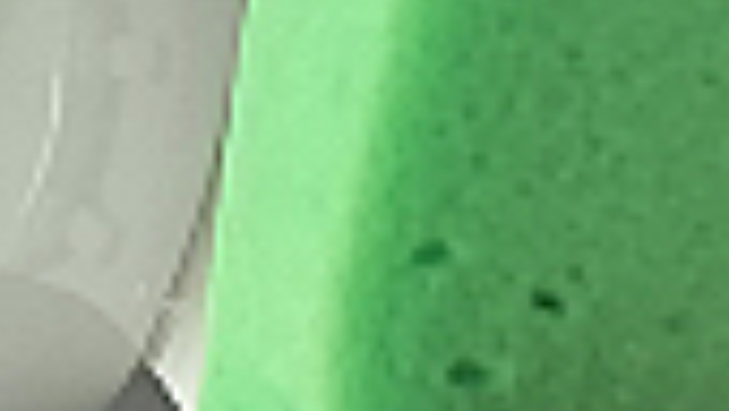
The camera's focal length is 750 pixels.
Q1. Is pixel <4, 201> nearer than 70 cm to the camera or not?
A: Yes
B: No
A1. A

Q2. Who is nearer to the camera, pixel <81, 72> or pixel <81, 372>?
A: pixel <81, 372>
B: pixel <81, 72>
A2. B

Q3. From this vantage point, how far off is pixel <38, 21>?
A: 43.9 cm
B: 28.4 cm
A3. B

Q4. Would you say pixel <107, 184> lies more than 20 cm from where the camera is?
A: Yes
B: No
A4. A

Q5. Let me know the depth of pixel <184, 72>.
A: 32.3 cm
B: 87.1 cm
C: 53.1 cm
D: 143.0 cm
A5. A

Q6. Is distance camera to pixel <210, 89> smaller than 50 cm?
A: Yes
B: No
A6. A

